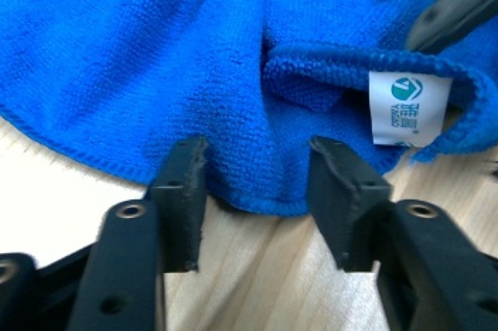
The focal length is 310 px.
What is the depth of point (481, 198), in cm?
11.5
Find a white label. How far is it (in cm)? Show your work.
Location: (408, 108)
Opposite edges: (370, 107), (445, 112)
Span in the image = sqrt((445 - 370)^2 + (112 - 107)^2) = 75 px
Real span: about 2.5 cm
Distance = focal length * real span / span in the image = 310 * 2.5 / 75 = 10.3 cm
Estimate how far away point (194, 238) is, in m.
0.072
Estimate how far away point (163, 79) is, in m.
0.105
